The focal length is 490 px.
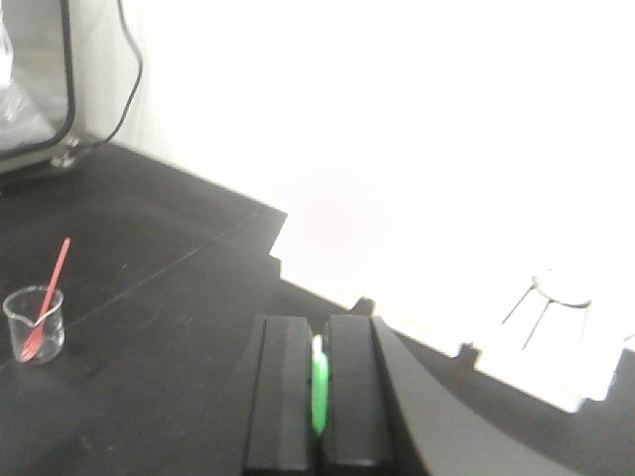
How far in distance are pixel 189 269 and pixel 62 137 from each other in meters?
0.43

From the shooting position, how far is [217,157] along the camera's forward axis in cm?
104.2

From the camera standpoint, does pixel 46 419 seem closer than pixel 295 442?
No

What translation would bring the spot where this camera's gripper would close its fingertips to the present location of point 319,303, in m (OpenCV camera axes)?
(0.004, 0.096, 0.632)

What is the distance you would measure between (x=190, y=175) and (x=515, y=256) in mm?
686

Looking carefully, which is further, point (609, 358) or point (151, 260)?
point (151, 260)

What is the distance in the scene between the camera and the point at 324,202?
0.83 m

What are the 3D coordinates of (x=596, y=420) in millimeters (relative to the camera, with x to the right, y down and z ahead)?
(356, 254, 630)

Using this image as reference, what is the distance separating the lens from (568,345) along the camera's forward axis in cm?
68.7

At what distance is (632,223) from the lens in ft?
2.36

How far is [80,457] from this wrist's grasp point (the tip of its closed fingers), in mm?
470

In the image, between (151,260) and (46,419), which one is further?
(151,260)

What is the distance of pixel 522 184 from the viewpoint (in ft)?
2.53

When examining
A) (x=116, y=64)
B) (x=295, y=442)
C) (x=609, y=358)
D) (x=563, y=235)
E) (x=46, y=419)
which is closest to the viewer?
(x=295, y=442)

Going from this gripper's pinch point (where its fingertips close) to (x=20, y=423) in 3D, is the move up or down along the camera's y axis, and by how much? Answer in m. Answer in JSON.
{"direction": "down", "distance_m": 0.174}

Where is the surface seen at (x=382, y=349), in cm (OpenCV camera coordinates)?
(1.3, 2.6, 9.9)

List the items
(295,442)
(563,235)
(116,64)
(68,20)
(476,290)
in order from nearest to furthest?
(295,442) < (476,290) < (563,235) < (68,20) < (116,64)

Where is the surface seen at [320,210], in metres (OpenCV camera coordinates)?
(0.007, -0.019, 0.820)

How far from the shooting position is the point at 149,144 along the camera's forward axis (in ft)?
3.67

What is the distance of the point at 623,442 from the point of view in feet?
1.99

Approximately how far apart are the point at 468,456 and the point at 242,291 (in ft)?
2.28

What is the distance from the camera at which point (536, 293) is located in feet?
2.15

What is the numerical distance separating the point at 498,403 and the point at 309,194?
0.51m

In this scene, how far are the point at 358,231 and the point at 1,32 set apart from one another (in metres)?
0.70

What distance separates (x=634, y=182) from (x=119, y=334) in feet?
2.40

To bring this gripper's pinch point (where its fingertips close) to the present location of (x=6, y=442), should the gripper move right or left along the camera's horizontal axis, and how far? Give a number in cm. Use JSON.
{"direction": "left", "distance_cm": 30.2}

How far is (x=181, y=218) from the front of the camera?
0.91m
